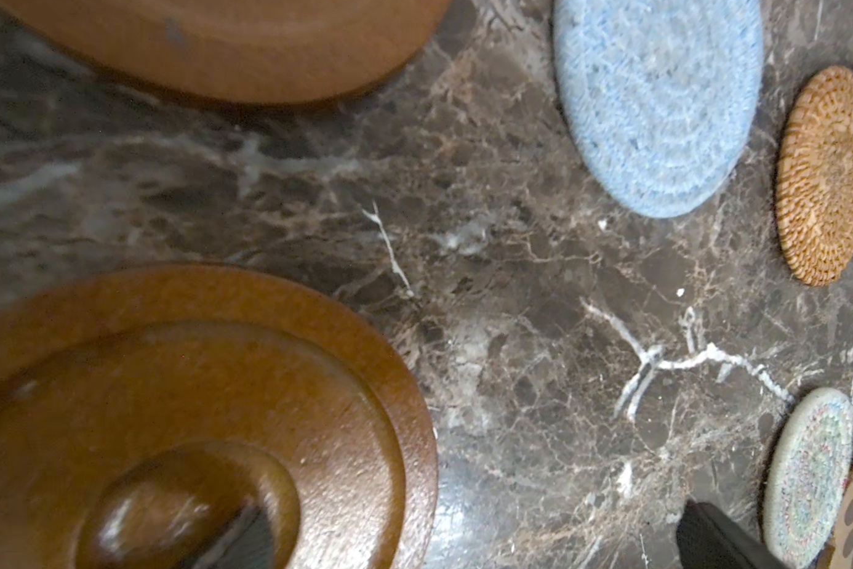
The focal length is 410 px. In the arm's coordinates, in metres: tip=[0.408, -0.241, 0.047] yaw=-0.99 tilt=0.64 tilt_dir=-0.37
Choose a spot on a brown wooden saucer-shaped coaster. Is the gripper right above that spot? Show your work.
Brown wooden saucer-shaped coaster: at (826, 153)
Spot straight below the gripper: (435, 484)
Error right in the image ≈ 0.225 m
Error up in the image ≈ 0.105 m
Image right, in the arm's axes = (cos(yaw), sin(yaw)) = (cos(-0.99), sin(-0.99)) = (0.549, -0.836)
Image up, in the arm's axes = (-sin(yaw), cos(yaw)) = (0.836, 0.549)
Move = error right × image right + error up × image up = 0.225 × (0.549, -0.836) + 0.105 × (0.836, 0.549) = (0.211, -0.130) m
Target = tip + move = (0.408, -0.241) + (0.211, -0.130) = (0.619, -0.371) m
Length of the move = √(0.211² + (-0.130)²) = 0.248 m
Lined up (within 0.02 m)? 0.248 ≥ 0.02, so no
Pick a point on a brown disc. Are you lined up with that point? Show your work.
Brown disc: at (231, 12)
Spot straight below the gripper: (435, 484)
Error right in the image ≈ -0.042 m
Error up in the image ≈ 0.102 m
Image right, in the arm's axes = (cos(yaw), sin(yaw)) = (cos(-0.99), sin(-0.99)) = (0.549, -0.836)
Image up, in the arm's axes = (-sin(yaw), cos(yaw)) = (0.836, 0.549)
Move = error right × image right + error up × image up = -0.042 × (0.549, -0.836) + 0.102 × (0.836, 0.549) = (0.062, 0.091) m
Target = tip + move = (0.408, -0.241) + (0.062, 0.091) = (0.470, -0.150) m
Length of the move = √(0.062² + 0.091²) = 0.110 m
Lined up (within 0.02 m)? 0.110 ≥ 0.02, so no
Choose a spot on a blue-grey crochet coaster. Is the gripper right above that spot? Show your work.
Blue-grey crochet coaster: at (658, 20)
Spot straight below the gripper: (435, 484)
Error right in the image ≈ 0.084 m
Error up in the image ≈ 0.130 m
Image right, in the arm's axes = (cos(yaw), sin(yaw)) = (cos(-0.99), sin(-0.99)) = (0.549, -0.836)
Image up, in the arm's axes = (-sin(yaw), cos(yaw)) = (0.836, 0.549)
Move = error right × image right + error up × image up = 0.084 × (0.549, -0.836) + 0.130 × (0.836, 0.549) = (0.155, 0.001) m
Target = tip + move = (0.408, -0.241) + (0.155, 0.001) = (0.563, -0.240) m
Length of the move = √(0.155² + 0.001²) = 0.155 m
Lined up (within 0.02 m)? 0.155 ≥ 0.02, so no
